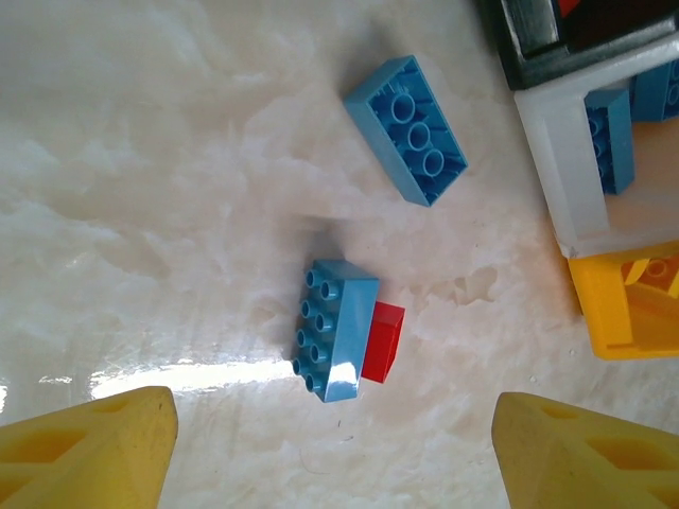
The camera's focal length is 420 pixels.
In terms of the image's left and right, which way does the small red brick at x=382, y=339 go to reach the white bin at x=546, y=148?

right

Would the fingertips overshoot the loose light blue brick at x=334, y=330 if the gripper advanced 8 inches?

yep

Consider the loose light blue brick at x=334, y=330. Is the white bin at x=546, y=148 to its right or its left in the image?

right

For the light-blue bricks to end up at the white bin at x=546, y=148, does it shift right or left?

right

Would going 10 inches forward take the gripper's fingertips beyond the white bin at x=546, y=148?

yep

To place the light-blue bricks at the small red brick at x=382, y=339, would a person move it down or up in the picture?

down

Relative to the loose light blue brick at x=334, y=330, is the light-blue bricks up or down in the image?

up

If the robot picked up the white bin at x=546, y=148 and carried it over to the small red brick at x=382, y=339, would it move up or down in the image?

down

